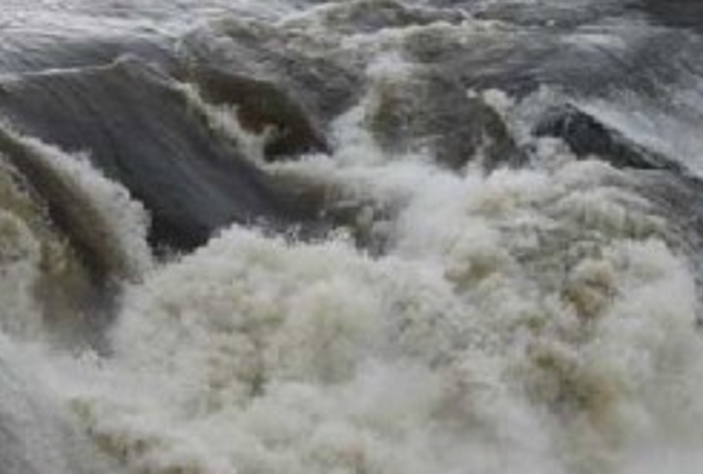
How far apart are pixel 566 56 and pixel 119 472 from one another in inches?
605

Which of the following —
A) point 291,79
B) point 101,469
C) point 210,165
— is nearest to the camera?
point 101,469

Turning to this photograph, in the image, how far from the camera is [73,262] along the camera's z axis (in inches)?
724

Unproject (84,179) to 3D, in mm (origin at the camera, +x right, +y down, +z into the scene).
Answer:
(-3250, -701, 19845)

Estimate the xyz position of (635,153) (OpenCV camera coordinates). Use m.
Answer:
(4.17, -1.22, 23.79)

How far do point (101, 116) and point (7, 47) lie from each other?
4.41m

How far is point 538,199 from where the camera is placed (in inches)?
832

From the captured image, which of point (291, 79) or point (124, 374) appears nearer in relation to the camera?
point (124, 374)

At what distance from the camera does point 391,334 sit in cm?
1835

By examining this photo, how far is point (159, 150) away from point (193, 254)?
2700 millimetres

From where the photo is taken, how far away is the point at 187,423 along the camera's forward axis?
15937 mm

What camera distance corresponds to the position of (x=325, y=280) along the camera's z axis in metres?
18.6

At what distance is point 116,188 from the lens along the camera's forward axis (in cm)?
1998

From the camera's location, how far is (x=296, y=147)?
77.5ft

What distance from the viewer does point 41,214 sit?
18661mm

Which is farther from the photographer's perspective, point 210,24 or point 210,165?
point 210,24

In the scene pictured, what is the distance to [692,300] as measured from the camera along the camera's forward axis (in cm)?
1961

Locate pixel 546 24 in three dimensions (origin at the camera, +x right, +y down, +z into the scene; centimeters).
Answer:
(377, -411, 3129)

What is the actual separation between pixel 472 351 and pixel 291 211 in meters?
4.46

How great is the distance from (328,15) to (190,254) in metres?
12.0

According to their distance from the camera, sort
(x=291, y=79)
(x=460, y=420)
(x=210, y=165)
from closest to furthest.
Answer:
(x=460, y=420)
(x=210, y=165)
(x=291, y=79)

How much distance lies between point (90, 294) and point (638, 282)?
6.52 m

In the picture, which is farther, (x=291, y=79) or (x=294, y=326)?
(x=291, y=79)
